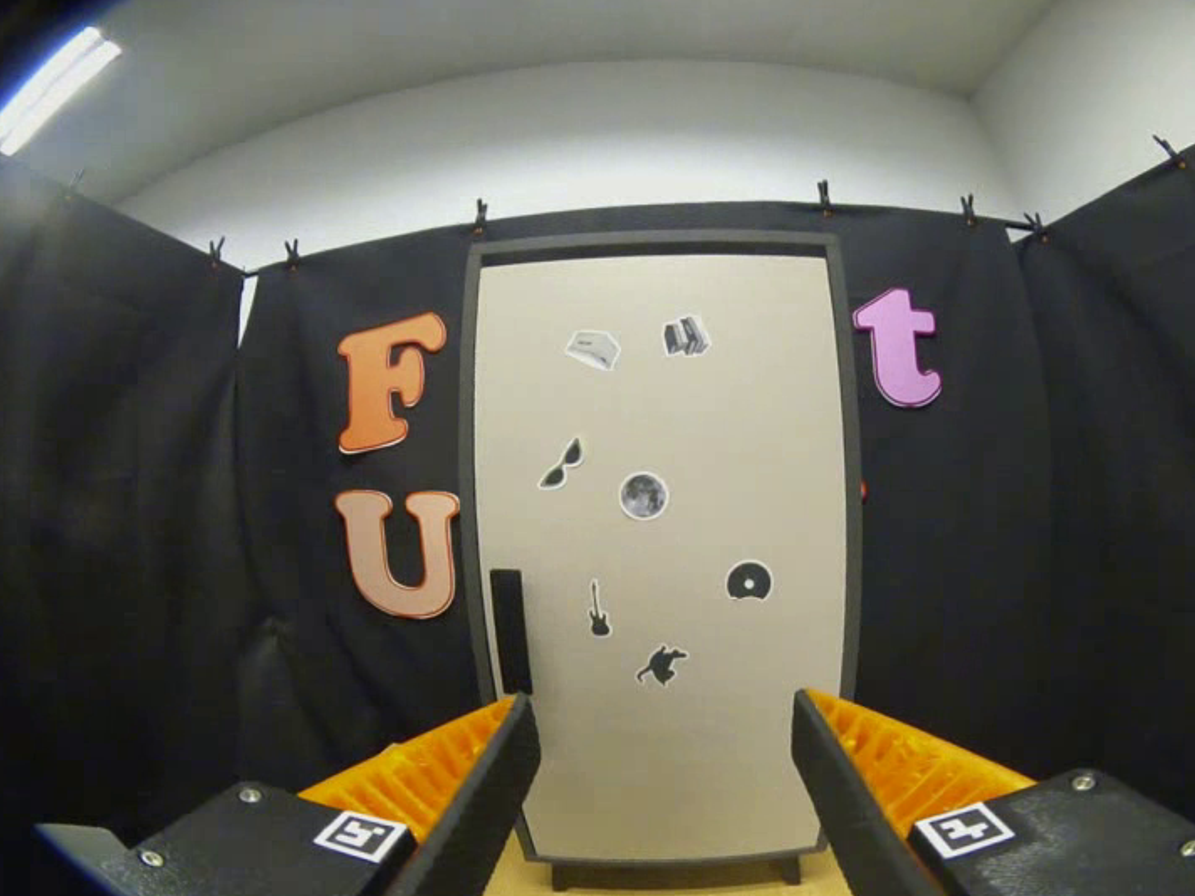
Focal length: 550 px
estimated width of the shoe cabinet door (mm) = 350
